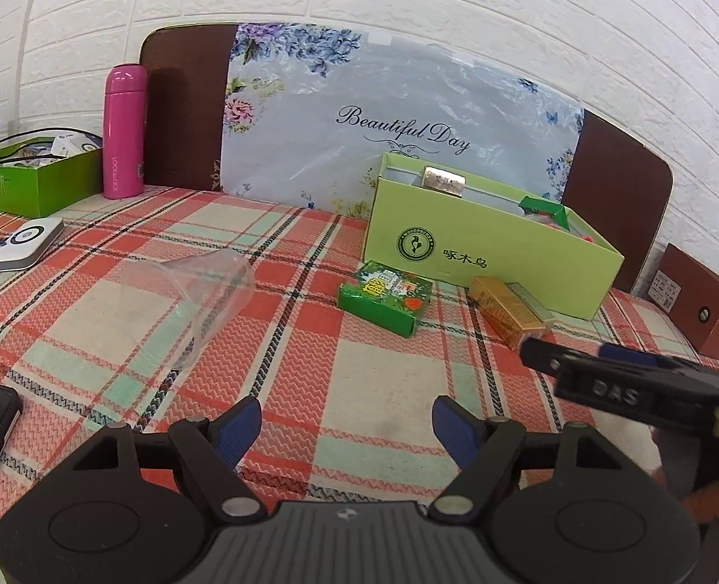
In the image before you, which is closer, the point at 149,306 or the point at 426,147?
the point at 149,306

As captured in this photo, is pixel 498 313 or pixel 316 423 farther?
pixel 498 313

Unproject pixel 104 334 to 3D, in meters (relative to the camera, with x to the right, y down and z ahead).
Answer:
(-0.171, 0.026, 0.197)

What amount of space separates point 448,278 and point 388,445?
20.9 cm

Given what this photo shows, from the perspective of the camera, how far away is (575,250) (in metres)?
0.32

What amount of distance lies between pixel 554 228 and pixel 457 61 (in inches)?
9.78

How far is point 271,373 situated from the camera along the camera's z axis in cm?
21.2

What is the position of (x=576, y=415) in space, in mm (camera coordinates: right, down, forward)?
(165, 90, 225)

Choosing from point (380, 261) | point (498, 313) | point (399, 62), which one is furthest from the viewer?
point (399, 62)

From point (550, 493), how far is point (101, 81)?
0.71 meters

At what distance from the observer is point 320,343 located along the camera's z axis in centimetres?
24.3

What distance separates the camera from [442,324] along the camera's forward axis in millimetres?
290

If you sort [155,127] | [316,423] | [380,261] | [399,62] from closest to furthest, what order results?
[316,423]
[380,261]
[399,62]
[155,127]

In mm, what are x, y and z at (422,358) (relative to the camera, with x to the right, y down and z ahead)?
(45, 47, 250)

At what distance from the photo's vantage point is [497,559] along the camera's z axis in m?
0.04

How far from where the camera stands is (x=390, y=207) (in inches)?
12.69

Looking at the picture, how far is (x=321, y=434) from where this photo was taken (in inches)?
7.09

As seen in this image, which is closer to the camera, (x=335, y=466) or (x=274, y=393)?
(x=335, y=466)

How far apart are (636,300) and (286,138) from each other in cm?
58.1

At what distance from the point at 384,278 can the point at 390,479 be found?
0.17 m

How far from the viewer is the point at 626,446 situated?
204 mm

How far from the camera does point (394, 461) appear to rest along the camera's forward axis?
0.17 meters

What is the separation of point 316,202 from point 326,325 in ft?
0.90
